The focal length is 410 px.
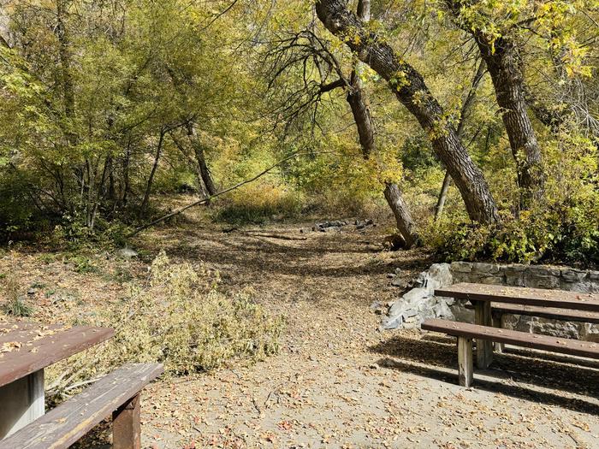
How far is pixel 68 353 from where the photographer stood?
212 cm

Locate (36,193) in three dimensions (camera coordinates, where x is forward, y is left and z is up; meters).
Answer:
(8.29, 5.37, 0.63)

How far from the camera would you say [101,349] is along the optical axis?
3736 mm

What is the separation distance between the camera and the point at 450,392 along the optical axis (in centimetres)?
352

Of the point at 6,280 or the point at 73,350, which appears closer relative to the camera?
the point at 73,350

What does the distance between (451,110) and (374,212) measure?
368 inches

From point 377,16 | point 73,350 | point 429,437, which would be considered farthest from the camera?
point 377,16

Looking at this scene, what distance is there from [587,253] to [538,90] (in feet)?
13.6

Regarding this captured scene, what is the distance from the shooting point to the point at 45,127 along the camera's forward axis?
256 inches

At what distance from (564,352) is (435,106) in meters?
4.14

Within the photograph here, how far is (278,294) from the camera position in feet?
21.8

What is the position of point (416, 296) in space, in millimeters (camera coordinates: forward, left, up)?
(5699, -1640, -1009)

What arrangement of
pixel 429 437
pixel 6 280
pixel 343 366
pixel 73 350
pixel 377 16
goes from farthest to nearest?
1. pixel 377 16
2. pixel 6 280
3. pixel 343 366
4. pixel 429 437
5. pixel 73 350

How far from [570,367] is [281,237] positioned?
8395mm

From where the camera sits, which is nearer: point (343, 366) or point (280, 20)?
point (343, 366)

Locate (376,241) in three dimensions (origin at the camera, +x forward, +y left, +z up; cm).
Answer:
(1062, -203, -45)

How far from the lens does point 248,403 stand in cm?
327

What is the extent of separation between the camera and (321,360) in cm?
427

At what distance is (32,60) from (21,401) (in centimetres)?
782

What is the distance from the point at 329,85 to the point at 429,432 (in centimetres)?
713

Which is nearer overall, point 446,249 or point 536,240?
point 536,240

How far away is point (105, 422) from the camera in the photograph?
305 centimetres

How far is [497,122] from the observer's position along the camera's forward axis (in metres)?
14.3
